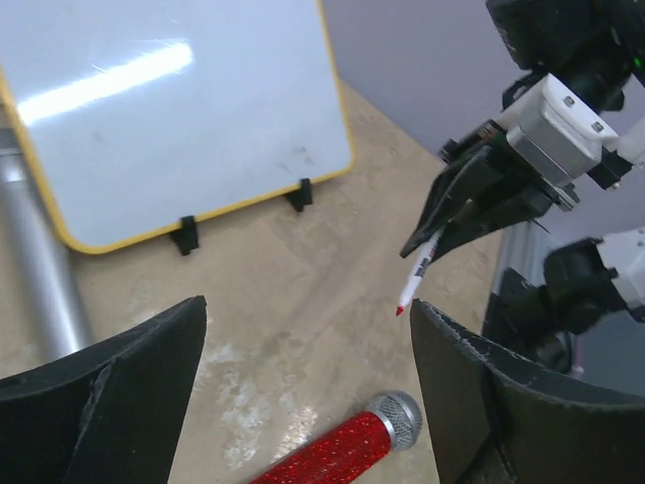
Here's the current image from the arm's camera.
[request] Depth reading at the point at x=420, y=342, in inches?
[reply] Roughly 5 in
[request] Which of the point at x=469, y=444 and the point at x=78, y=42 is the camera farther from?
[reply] The point at x=78, y=42
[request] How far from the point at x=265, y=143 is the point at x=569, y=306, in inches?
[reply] Roughly 15 in
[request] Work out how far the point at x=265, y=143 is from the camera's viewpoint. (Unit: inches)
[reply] Roughly 17 in
